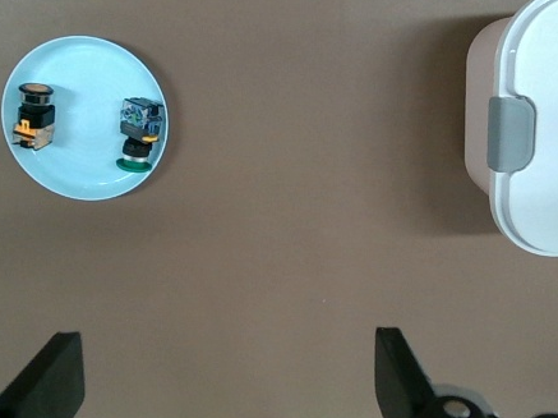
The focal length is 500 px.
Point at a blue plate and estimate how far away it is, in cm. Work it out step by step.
Pixel: (93, 74)
Endpoints: (84, 36), (84, 200)
Span in pixels = 200 − 36 = 164 px
Real span ≈ 18.6 cm
Distance from the camera = focal length × real span ÷ span in pixels = 500 × 18.6 ÷ 164 = 56.7 cm
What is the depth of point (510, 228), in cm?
43.8
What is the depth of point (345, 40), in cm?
55.2
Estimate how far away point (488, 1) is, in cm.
54.3
